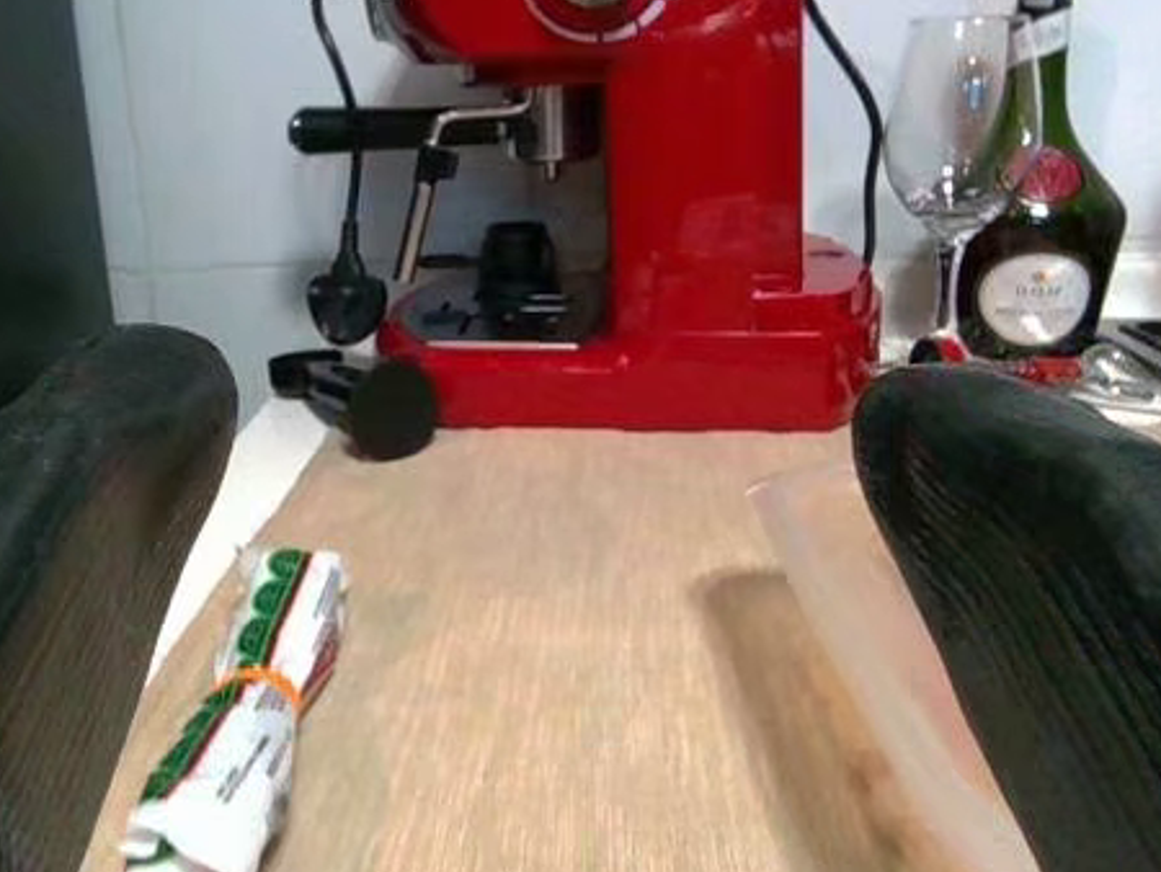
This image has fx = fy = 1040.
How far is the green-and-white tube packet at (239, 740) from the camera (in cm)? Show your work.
True size ~ 2.8 cm
Endpoints: (188, 718), (292, 763)
Size in the image = sqrt((292 - 188)**2 + (763 - 718)**2) = 113 px
Distance from the camera = focal length * true size / size in the image = 1040 * 2.8 / 113 = 25.8 cm
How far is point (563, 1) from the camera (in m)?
0.482
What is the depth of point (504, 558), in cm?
40.0
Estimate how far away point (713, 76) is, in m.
0.490
